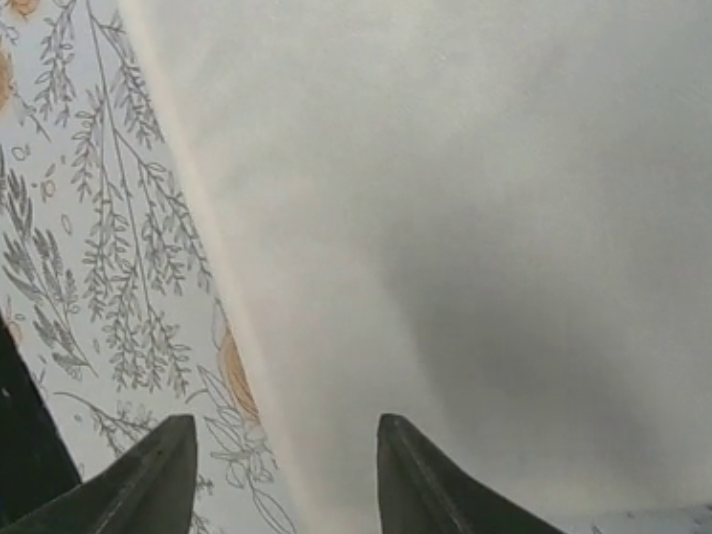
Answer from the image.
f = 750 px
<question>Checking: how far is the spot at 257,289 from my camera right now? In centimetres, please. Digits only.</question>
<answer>23.0</answer>
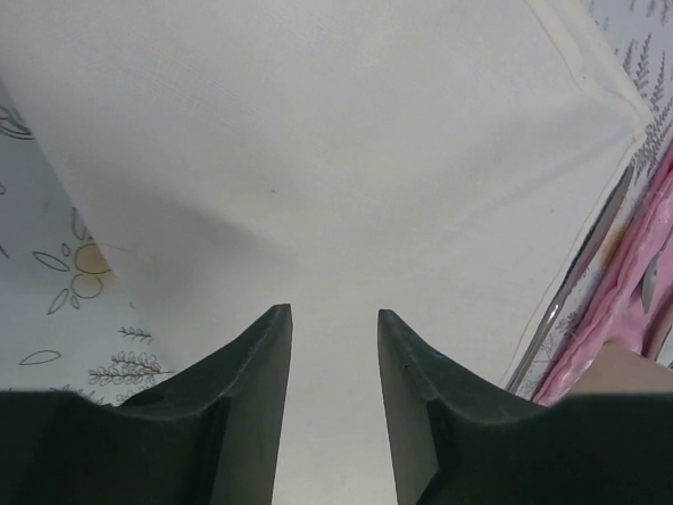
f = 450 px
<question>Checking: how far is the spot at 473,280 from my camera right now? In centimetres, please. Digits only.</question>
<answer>27.1</answer>
